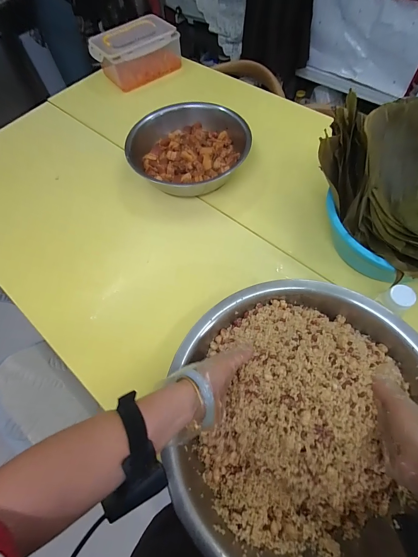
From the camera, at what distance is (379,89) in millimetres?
1344

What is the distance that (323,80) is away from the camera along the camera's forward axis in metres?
1.474

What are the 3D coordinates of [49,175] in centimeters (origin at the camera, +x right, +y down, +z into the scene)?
(-48.8, -31.4, 84.9)

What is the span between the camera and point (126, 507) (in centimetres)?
29.9

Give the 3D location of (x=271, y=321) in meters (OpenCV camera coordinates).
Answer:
(0.104, 0.072, 0.459)

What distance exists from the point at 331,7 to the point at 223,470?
6.048 feet

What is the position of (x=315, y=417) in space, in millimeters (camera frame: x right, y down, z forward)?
(136, 178, 355)

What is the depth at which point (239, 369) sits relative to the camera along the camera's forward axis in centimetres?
41.7

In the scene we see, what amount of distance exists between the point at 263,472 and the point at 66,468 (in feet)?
0.859

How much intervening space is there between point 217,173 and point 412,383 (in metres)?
0.611

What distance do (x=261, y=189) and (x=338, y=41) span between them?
47.57 inches

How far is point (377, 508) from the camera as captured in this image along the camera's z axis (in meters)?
0.396

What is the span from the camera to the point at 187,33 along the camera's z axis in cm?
189.8

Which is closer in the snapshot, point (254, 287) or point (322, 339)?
point (322, 339)

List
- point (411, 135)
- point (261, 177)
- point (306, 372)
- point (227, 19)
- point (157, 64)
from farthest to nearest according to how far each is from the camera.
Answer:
point (227, 19) → point (157, 64) → point (261, 177) → point (411, 135) → point (306, 372)

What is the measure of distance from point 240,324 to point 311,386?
0.159 m

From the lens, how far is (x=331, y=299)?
499 mm

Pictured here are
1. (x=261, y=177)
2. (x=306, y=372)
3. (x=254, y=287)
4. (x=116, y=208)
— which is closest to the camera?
(x=306, y=372)

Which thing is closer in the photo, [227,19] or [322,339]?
[322,339]

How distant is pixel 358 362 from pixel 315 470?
153 mm

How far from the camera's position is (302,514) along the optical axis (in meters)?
0.405

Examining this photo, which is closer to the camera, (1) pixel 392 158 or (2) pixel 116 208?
(1) pixel 392 158

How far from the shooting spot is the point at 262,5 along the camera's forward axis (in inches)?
49.72
